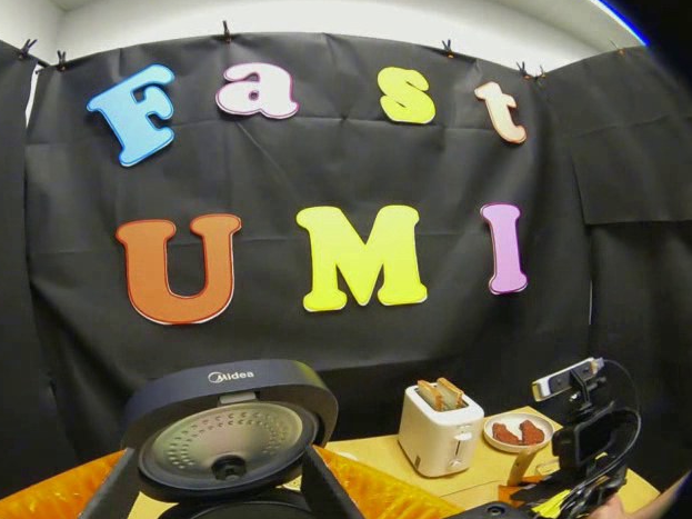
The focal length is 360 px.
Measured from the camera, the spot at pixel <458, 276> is 100.4 cm away.
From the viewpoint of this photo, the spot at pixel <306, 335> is 87.3 cm away.
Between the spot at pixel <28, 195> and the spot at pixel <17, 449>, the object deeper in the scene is the spot at pixel <28, 195>.
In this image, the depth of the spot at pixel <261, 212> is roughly 87.6 cm.
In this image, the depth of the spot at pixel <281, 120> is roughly 91.7 cm.
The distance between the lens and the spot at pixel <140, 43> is 80.0 cm.
